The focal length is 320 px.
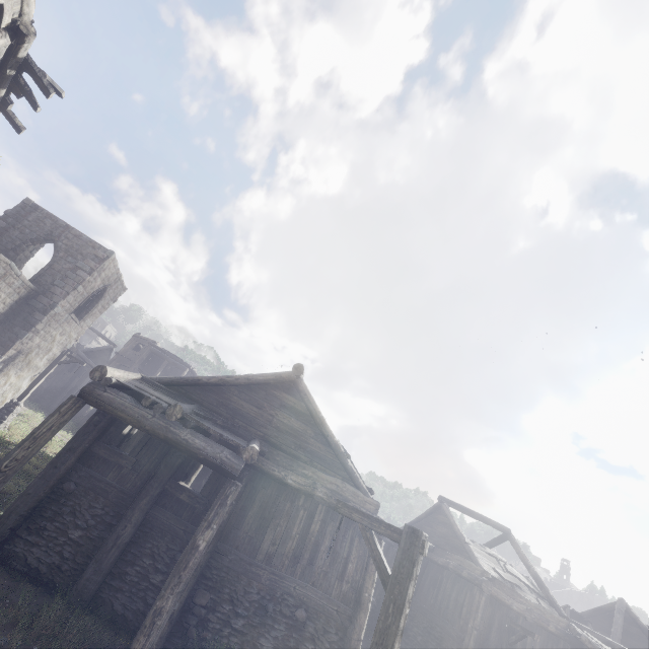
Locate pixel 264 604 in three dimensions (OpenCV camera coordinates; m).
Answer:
(-1.65, 7.68, 8.89)

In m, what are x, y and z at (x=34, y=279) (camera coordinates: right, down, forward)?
(-17.31, -2.70, 19.41)

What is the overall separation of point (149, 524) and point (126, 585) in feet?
4.47

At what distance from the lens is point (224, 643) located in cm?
804

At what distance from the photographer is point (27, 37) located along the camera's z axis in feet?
24.0

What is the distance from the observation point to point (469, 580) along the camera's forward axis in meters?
16.1

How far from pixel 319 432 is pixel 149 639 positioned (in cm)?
631

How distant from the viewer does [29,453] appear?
24.5ft

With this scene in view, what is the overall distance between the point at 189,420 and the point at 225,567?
433cm

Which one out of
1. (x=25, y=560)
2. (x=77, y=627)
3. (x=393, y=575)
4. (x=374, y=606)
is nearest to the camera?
(x=393, y=575)

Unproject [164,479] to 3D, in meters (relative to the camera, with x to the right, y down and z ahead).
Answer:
(-4.61, 4.47, 9.38)

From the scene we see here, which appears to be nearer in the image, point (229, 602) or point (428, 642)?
point (229, 602)

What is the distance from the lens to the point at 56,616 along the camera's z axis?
6555 millimetres

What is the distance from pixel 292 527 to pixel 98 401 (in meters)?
6.52

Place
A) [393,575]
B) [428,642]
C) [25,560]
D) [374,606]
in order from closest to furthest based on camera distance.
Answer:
[393,575], [25,560], [428,642], [374,606]

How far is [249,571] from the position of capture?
29.8ft

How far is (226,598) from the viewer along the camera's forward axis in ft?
28.7

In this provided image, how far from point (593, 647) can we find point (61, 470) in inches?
899

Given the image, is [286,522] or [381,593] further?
[381,593]

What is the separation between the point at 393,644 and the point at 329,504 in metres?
6.39

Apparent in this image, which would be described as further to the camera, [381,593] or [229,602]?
[381,593]

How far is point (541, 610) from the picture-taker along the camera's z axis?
15766mm

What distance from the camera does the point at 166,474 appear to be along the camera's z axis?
9.43 m
